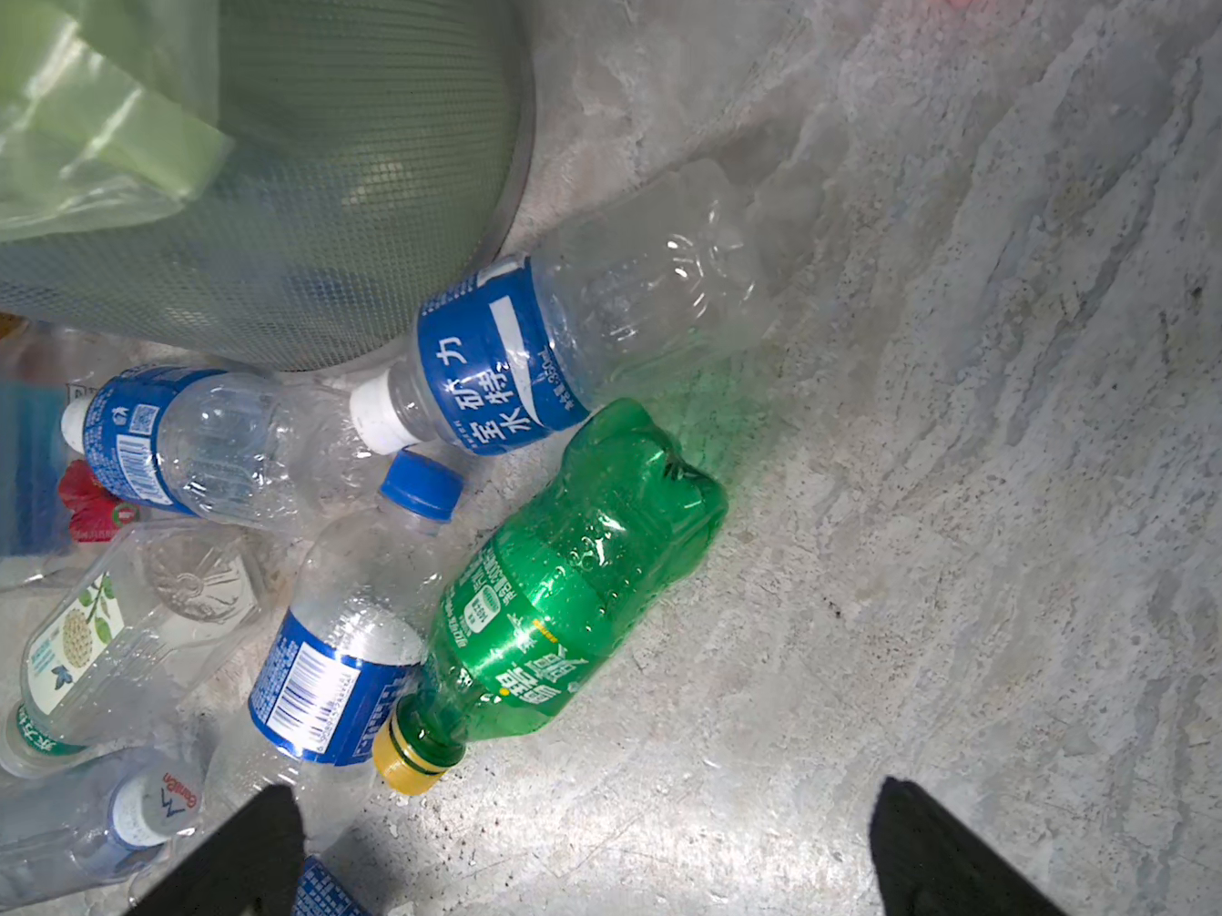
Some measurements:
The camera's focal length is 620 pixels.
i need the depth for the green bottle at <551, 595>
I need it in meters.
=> 0.199 m
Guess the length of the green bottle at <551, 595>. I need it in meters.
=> 0.157 m
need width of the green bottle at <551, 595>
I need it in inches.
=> 2.2 in
